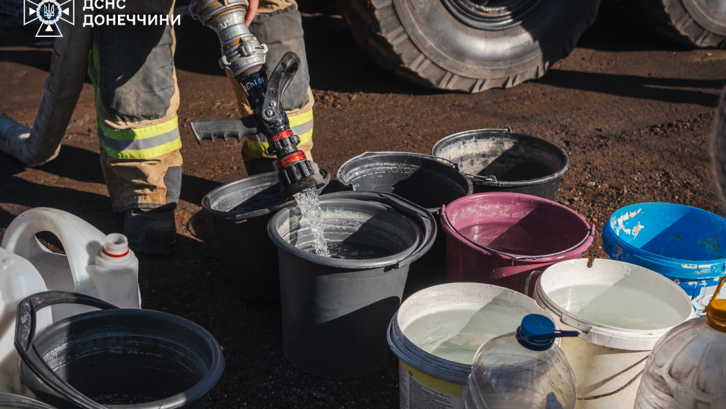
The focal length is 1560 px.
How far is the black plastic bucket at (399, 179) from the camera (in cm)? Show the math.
Edge pixels: (349, 159), (472, 193)
True size ~ 30.2 cm
Size in the image = sqrt((472 - 349)**2 + (193 - 159)**2) = 128 px
Depth = focal length * true size / size in the image = 1560 * 30.2 / 128 = 368.1 cm
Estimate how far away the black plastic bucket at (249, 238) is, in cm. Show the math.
Edge pixels: (230, 182), (278, 298)
True size ~ 28.3 cm
Size in the image = sqrt((278 - 230)**2 + (298 - 182)**2) = 126 px
Depth = focal length * true size / size in the image = 1560 * 28.3 / 126 = 350.4 cm
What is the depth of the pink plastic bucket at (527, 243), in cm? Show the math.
Edge pixels: (439, 218), (592, 241)
True size ~ 34.5 cm
Size in the image = sqrt((592 - 439)**2 + (241 - 218)**2) = 155 px
Depth = focal length * true size / size in the image = 1560 * 34.5 / 155 = 347.2 cm
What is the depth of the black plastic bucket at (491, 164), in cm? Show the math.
Edge pixels: (432, 153), (568, 167)
True size ~ 33.5 cm
Size in the image = sqrt((568 - 432)**2 + (167 - 153)**2) = 137 px
Depth = focal length * true size / size in the image = 1560 * 33.5 / 137 = 381.5 cm
